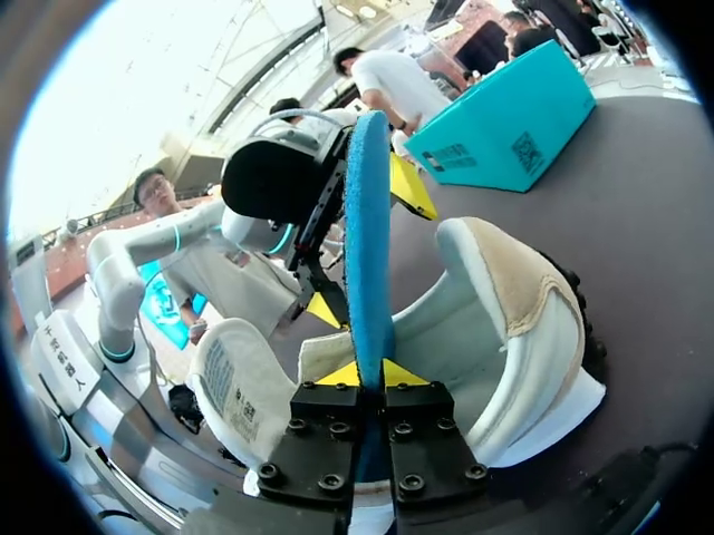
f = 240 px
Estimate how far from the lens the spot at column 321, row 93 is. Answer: It's about 533.3 cm away.
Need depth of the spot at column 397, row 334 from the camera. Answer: Its depth is about 12.7 cm.
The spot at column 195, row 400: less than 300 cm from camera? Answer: Yes
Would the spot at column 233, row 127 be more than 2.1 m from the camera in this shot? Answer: Yes
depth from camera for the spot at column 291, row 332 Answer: Close to 69.2 cm.
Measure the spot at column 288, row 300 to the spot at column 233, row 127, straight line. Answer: That's roughly 635.5 cm.
